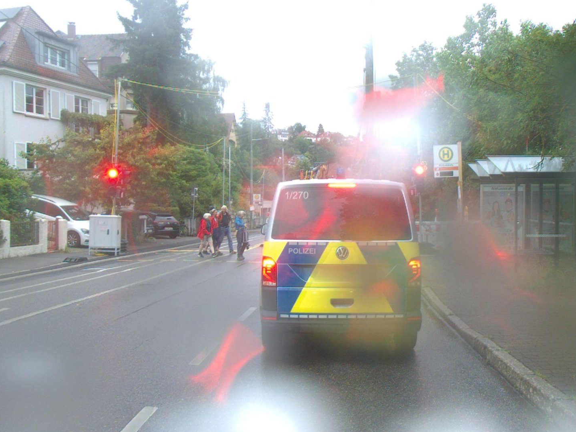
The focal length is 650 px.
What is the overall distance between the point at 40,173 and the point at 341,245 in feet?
98.6

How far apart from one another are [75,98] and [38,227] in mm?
19229

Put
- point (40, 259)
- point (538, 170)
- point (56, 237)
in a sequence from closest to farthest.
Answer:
point (538, 170) → point (40, 259) → point (56, 237)

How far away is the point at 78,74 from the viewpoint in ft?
131

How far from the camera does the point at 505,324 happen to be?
8.73 meters

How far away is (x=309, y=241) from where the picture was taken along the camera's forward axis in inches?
275

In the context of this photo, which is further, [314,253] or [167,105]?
[167,105]

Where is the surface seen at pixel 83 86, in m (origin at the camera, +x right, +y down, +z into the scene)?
(-12.21, -7.39, 39.64)

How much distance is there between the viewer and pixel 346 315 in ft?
22.8

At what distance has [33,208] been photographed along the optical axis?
891 inches

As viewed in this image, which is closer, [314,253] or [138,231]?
[314,253]

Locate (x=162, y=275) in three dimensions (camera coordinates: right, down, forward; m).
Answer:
(-3.12, 1.41, 16.48)

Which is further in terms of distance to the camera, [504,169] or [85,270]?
[85,270]

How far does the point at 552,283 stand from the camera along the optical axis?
12067 millimetres

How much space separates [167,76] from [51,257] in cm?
2620

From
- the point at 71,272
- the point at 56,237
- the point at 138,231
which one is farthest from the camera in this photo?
the point at 138,231

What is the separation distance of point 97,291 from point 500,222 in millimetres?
11526

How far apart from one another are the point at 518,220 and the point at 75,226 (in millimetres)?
17441

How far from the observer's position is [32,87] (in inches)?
1437

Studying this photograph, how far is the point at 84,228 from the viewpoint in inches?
1058

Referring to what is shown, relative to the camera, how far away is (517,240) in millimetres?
18702

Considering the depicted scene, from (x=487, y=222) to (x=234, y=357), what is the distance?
1349 cm

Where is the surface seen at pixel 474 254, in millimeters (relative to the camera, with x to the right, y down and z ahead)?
(6377, 1244, 21911)
